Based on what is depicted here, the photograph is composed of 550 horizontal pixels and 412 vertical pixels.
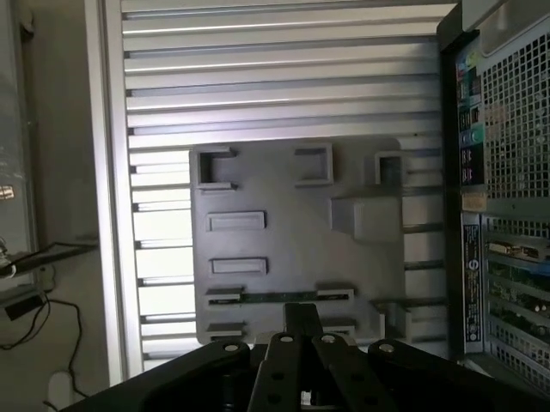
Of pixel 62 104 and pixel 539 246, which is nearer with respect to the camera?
pixel 539 246

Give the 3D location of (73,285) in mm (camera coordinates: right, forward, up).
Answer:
(-732, 1222, -275)

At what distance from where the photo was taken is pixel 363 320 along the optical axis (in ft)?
1.13

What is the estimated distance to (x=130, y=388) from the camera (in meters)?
0.08

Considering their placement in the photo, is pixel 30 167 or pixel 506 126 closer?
pixel 506 126

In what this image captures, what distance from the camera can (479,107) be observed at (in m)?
0.30

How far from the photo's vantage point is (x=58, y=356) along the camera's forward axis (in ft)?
4.04

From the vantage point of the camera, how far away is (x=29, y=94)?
1.20 metres

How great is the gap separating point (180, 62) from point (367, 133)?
0.689ft

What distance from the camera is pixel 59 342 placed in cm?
123.1

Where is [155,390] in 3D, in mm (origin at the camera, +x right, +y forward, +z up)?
(-28, 79, -42)

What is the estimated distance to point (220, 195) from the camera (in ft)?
1.13

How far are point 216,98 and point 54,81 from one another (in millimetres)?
1164

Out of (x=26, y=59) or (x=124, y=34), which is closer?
(x=124, y=34)

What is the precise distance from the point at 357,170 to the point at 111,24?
300mm

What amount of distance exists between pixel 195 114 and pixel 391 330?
0.29 meters

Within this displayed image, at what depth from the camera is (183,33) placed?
0.35m

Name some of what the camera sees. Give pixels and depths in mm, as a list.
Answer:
- grey plastic tray (292, 233): 344 mm
